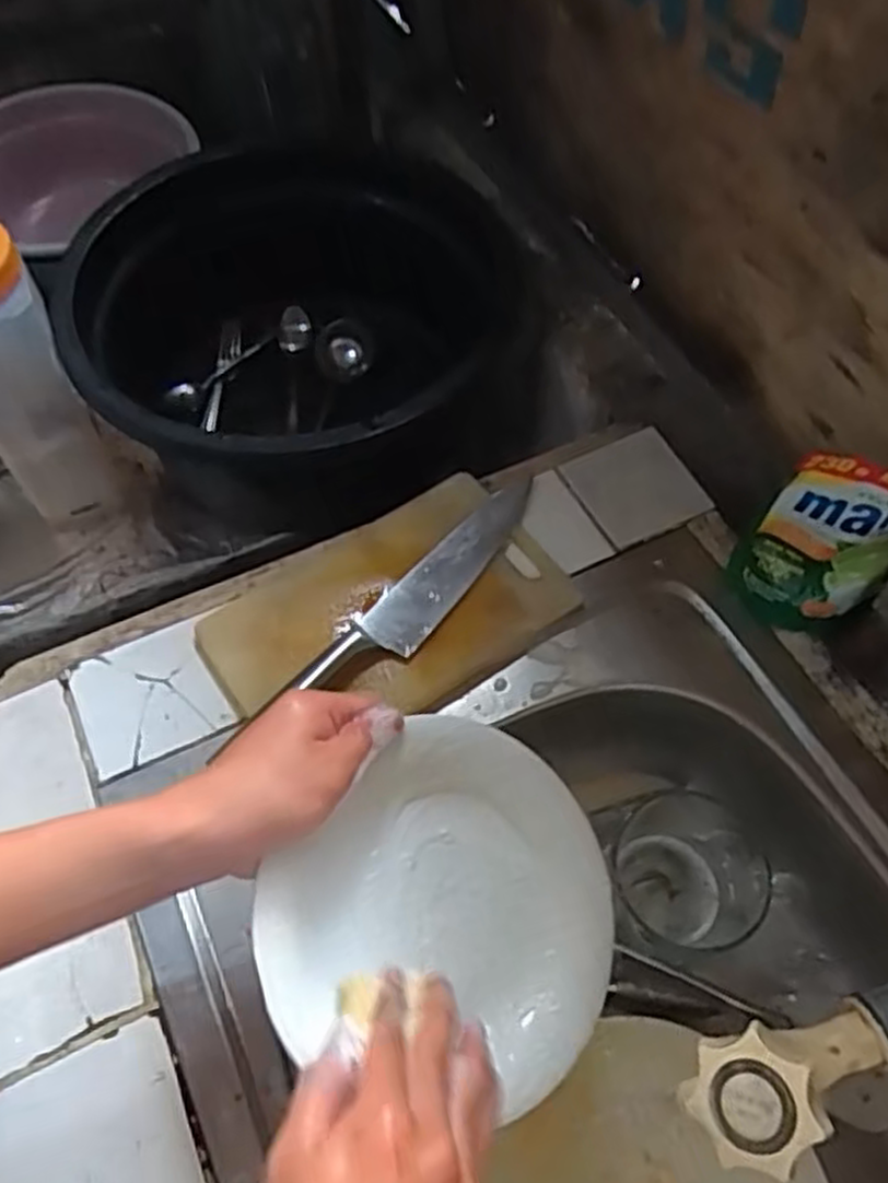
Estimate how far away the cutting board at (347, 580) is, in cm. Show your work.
Opposite edges: (224, 699), (537, 543)
Real size ≈ 25.2 cm
Size in the image = √((537 - 224)² + (699 - 543)²) = 350 px
Focal length ≈ 840 px
Depth = focal length × real size / size in the image = 840 × 25.2 / 350 = 60.5 cm
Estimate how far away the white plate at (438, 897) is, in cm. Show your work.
Opposite edges: (500, 730), (503, 1125)
Real size ≈ 20.6 cm
Size in the image = √((503 - 500)² + (1125 - 730)²) = 395 px
Depth = focal length × real size / size in the image = 840 × 20.6 / 395 = 43.8 cm
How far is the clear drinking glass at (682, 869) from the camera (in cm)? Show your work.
Opposite edges: (691, 791), (691, 948)
Real size ≈ 11.2 cm
Size in the image = 948 - 791 = 157 px
Depth = focal length × real size / size in the image = 840 × 11.2 / 157 = 59.9 cm
